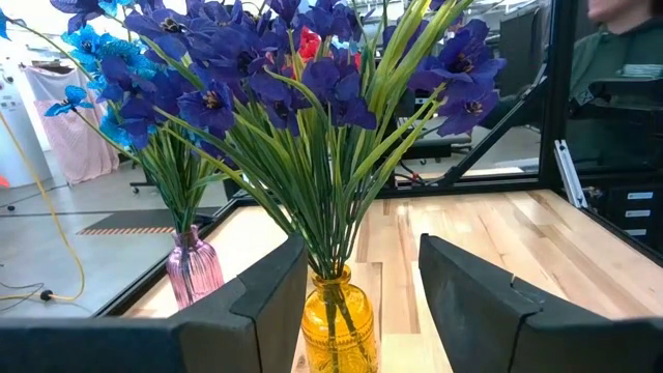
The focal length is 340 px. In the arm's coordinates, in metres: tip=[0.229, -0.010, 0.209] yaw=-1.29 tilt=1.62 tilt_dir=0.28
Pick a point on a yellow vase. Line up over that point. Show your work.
Yellow vase: at (337, 322)
Where the gripper would land: below the picture
Error right in the picture ~ -0.019 m
Error up in the picture ~ 0.117 m
Picture right, in the arm's axes = (cos(yaw), sin(yaw)) = (cos(-1.29), sin(-1.29)) = (0.277, -0.961)
Picture up, in the arm's axes = (-sin(yaw), cos(yaw)) = (0.961, 0.277)
Move = error right * picture right + error up * picture up = -0.019 * (0.277, -0.961) + 0.117 * (0.961, 0.277) = (0.107, 0.051) m
Target = tip + move = (0.229, -0.010) + (0.107, 0.051) = (0.336, 0.041) m
Length of the move = sqrt(0.107**2 + 0.051**2) = 0.119 m
Lined up before the move (within 0.02 m)? 0.119 >= 0.02, so no
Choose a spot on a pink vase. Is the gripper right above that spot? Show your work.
Pink vase: at (194, 268)
Where the gripper would land: below the picture
Error right in the picture ~ -0.191 m
Error up in the picture ~ 0.252 m
Picture right, in the arm's axes = (cos(yaw), sin(yaw)) = (cos(-1.29), sin(-1.29)) = (0.277, -0.961)
Picture up, in the arm's axes = (-sin(yaw), cos(yaw)) = (0.961, 0.277)
Move = error right * picture right + error up * picture up = -0.191 * (0.277, -0.961) + 0.252 * (0.961, 0.277) = (0.189, 0.253) m
Target = tip + move = (0.229, -0.010) + (0.189, 0.253) = (0.418, 0.243) m
Length of the move = sqrt(0.189**2 + 0.253**2) = 0.316 m
Lined up (within 0.02 m)? 0.316 >= 0.02, so no
